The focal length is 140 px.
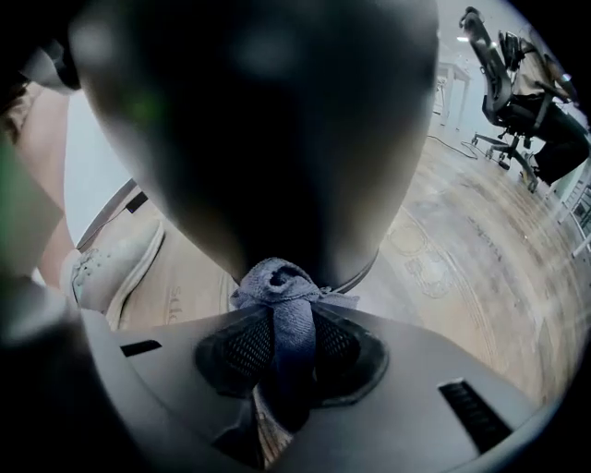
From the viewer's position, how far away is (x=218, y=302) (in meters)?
0.15

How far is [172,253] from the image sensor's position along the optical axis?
0.21 metres

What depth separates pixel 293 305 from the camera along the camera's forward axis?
0.268 feet

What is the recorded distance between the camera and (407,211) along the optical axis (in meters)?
0.19

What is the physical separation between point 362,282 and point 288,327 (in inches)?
3.86

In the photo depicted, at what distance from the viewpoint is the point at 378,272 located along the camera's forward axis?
0.457 feet

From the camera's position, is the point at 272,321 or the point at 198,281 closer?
the point at 272,321

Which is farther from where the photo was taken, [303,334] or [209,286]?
[209,286]

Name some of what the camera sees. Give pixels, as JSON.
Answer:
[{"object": "bunched grey-blue cloth", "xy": [277, 297]}]

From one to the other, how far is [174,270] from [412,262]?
0.34m

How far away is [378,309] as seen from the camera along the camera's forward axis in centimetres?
11.5

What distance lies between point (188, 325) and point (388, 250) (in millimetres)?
200

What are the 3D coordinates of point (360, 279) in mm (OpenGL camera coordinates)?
(72, -48, -137)

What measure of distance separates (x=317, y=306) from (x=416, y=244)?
0.533 feet

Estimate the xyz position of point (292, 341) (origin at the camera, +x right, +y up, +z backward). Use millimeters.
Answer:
(-1, -66, -73)

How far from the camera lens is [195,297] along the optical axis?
0.503ft

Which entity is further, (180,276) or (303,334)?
(180,276)

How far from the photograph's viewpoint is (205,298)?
152 mm
